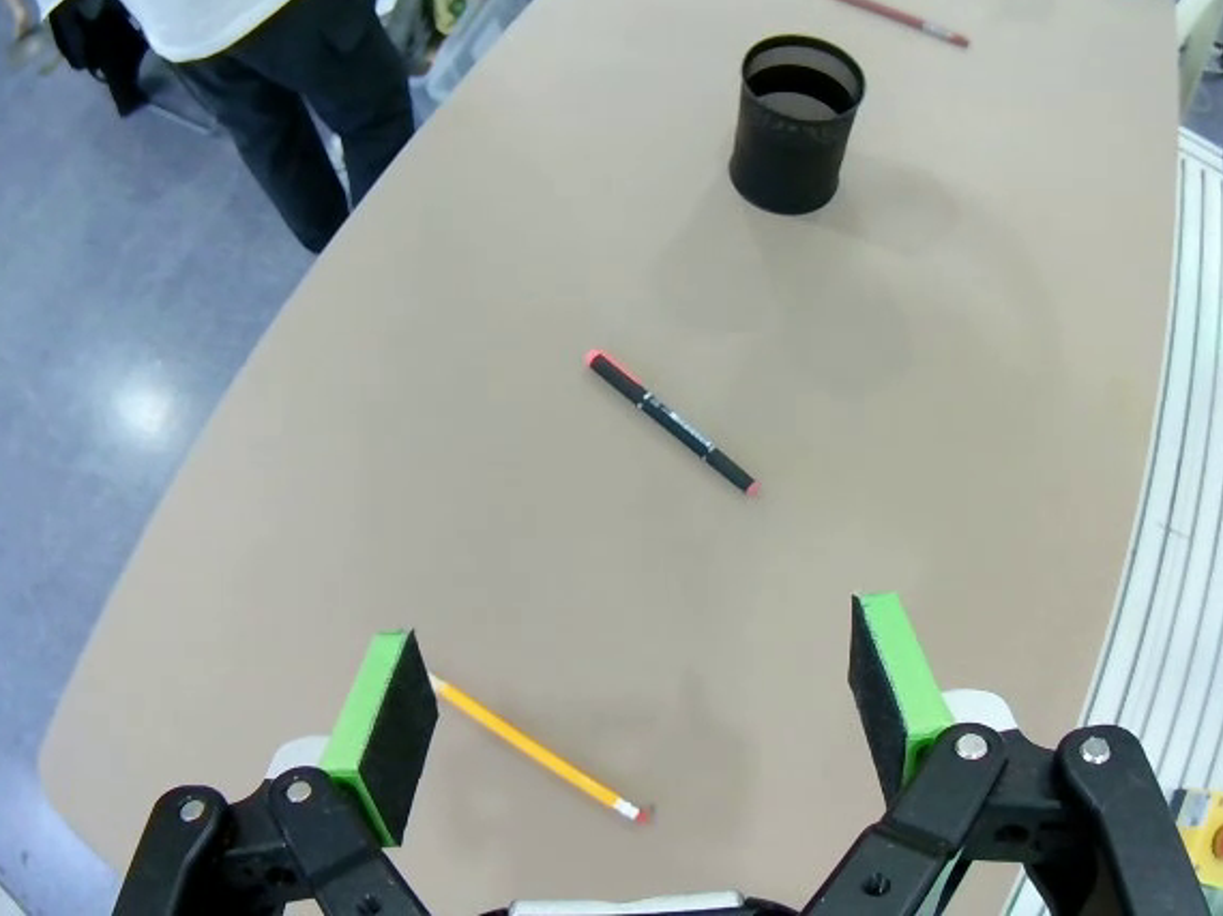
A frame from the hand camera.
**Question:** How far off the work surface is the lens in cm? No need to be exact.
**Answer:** 45 cm

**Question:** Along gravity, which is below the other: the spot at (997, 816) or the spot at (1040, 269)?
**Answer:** The spot at (1040, 269)

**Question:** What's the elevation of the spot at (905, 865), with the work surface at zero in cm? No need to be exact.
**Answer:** 37 cm

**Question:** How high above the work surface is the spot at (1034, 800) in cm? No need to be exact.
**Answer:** 35 cm

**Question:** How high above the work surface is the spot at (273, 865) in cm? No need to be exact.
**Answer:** 35 cm

